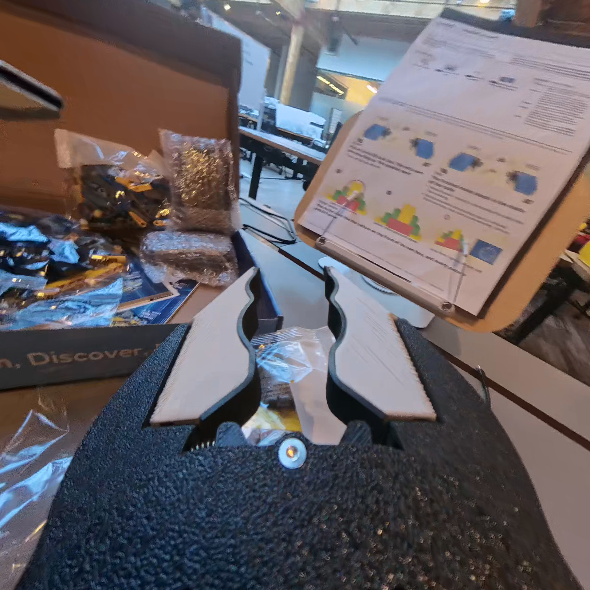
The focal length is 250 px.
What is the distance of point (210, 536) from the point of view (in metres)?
0.041

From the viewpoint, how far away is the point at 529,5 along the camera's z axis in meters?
3.236

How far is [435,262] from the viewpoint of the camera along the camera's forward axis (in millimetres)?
338

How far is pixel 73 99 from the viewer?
1.011ft

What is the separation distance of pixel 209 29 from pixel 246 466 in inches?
19.46

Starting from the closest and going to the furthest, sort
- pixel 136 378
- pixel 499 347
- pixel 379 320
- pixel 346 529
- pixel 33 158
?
pixel 346 529
pixel 136 378
pixel 379 320
pixel 33 158
pixel 499 347

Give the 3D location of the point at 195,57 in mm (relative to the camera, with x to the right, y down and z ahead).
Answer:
(-143, -341, 355)

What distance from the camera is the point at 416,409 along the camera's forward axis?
6.4 cm

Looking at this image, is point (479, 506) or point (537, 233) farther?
point (537, 233)

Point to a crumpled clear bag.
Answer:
(282, 351)

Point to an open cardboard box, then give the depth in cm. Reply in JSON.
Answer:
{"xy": [112, 96], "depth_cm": 32.6}

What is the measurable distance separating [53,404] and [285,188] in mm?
4215

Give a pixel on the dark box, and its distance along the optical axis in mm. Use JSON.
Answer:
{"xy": [80, 354], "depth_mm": 173}

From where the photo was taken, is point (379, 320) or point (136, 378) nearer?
point (136, 378)

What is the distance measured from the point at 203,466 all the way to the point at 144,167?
0.389m

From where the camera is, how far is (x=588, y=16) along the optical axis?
3.691 meters

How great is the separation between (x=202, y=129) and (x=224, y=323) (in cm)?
40.1

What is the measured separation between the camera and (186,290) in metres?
0.305

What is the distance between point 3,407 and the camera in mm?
166

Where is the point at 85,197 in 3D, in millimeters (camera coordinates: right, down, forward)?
(-255, -119, 302)
